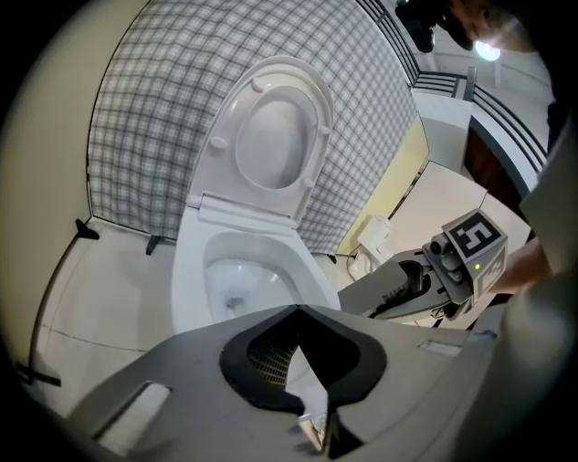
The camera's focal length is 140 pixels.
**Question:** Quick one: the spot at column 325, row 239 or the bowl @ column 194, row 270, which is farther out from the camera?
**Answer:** the spot at column 325, row 239

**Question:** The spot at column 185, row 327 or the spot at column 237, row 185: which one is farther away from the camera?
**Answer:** the spot at column 237, row 185

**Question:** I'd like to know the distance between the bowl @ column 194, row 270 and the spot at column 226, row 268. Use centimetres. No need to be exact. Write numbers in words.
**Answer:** twenty-one centimetres

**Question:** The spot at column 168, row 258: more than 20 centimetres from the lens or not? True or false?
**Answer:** true

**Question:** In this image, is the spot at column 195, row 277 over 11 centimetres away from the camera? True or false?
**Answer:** true

